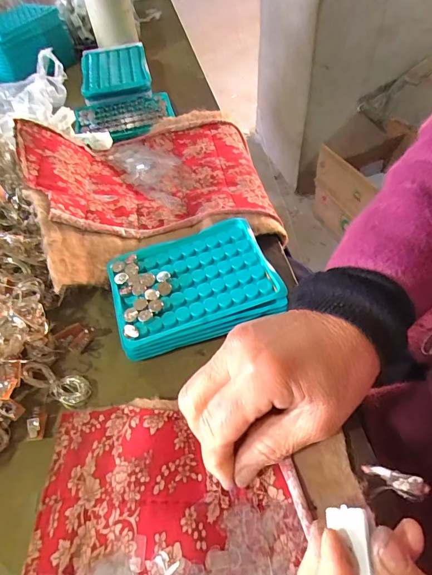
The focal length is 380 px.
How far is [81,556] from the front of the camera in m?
0.22

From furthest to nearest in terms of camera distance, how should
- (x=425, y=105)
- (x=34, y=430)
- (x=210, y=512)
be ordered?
1. (x=425, y=105)
2. (x=34, y=430)
3. (x=210, y=512)

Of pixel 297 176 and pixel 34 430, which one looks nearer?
pixel 34 430

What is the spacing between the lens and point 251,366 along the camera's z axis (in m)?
0.20

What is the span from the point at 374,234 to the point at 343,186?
932 millimetres

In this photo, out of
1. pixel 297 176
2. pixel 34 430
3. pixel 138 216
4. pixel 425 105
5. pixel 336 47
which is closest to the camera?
pixel 34 430

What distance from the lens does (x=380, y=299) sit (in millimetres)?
225

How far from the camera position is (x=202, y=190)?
16.08 inches

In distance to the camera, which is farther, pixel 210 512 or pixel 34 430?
pixel 34 430

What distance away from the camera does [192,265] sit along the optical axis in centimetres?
32.6

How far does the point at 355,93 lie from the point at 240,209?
1.02 meters

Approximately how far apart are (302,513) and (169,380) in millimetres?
126

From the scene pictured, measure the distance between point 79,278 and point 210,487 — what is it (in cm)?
19.4

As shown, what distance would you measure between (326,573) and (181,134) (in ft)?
1.46

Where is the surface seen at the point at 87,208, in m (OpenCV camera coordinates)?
(-0.125, -0.077, 0.372)

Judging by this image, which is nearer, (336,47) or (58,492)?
(58,492)

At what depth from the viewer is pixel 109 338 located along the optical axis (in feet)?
1.05

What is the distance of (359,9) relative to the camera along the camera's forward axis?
1.00 meters

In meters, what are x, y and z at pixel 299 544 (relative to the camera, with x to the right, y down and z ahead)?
(0.047, 0.146, 0.217)

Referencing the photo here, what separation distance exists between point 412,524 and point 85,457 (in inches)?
7.64

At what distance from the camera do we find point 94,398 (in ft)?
0.95

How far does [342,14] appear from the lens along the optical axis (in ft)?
3.23

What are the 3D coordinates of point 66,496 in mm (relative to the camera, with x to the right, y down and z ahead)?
(-94, 132, 241)
